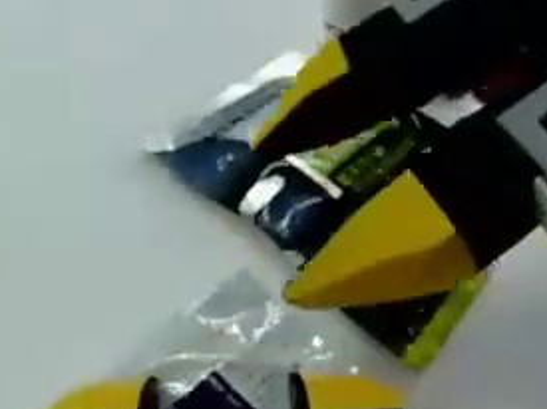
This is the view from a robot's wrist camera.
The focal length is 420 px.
[request] How much distance separates the camera from the spot at (231,157)? Use centimetres. Round it.
[reply] Its depth is about 19 centimeters.
[request] Camera distance of the spot at (265,84)? Use centimetres. Round it.
[reply] The depth is 23 centimeters.
[request] What depth does the camera see the spot at (54,324) at? Use centimetres. Round it.
[reply] Its depth is about 13 centimeters.
